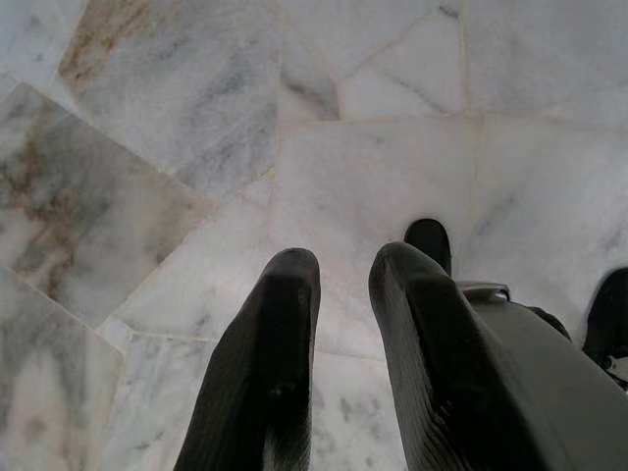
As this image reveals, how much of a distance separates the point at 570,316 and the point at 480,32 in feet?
1.531

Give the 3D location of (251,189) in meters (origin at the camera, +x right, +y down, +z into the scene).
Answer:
(-0.111, -0.080, 0.693)

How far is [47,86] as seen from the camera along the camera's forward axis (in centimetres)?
74.5

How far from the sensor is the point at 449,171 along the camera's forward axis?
0.638 m

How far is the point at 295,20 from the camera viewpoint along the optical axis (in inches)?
26.02

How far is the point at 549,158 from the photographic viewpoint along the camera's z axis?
616mm

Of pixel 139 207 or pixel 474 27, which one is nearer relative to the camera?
pixel 474 27

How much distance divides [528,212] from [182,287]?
1.966 feet

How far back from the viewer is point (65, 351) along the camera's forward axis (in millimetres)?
777

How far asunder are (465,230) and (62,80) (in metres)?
0.769

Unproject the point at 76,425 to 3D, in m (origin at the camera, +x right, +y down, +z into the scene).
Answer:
(-0.470, 0.371, 0.784)

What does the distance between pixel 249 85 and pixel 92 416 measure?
2.271 feet

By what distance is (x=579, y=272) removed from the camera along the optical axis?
2.041 feet

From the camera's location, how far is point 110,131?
2.396 ft

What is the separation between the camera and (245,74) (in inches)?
26.78

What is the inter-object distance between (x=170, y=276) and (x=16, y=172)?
1.213ft

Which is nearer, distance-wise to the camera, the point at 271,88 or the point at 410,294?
the point at 410,294

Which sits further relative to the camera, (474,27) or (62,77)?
(62,77)

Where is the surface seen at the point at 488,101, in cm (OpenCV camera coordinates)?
(26.9, -21.1, 62.3)

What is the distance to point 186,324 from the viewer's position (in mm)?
732

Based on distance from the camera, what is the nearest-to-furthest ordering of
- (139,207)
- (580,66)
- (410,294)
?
(410,294) < (580,66) < (139,207)

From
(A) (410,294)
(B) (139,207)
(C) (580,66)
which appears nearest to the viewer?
(A) (410,294)

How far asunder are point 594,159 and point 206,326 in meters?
0.693
